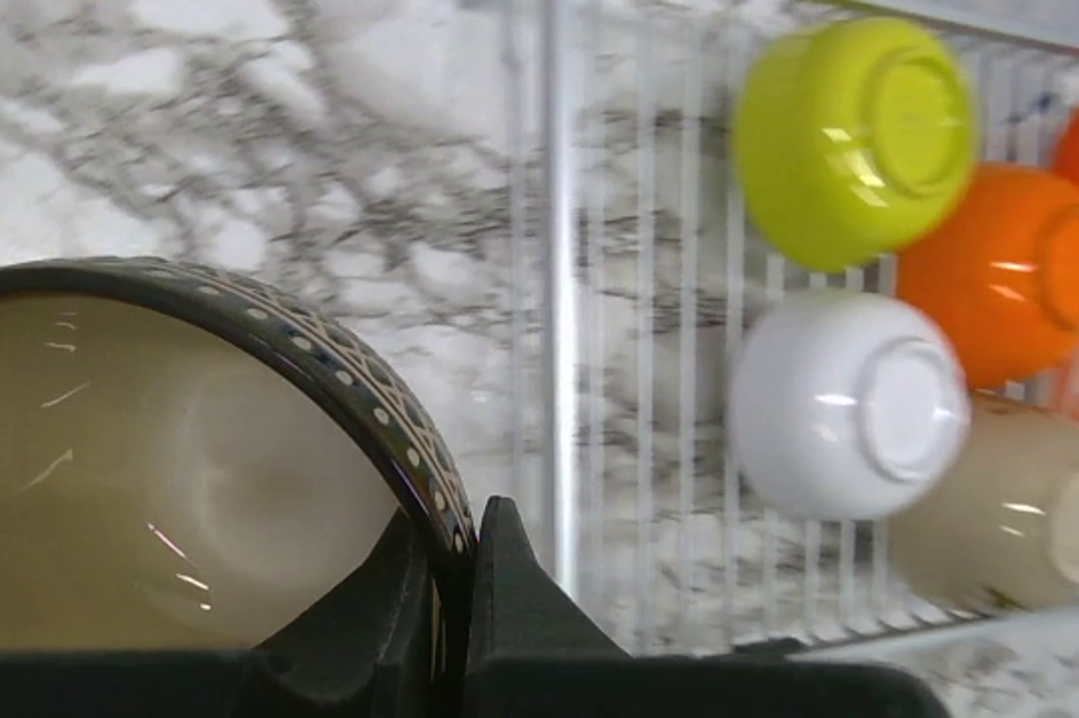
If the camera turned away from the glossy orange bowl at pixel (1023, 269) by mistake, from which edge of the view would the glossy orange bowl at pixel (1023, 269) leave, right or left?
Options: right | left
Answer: right
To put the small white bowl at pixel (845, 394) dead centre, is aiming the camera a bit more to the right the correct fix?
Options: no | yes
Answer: yes
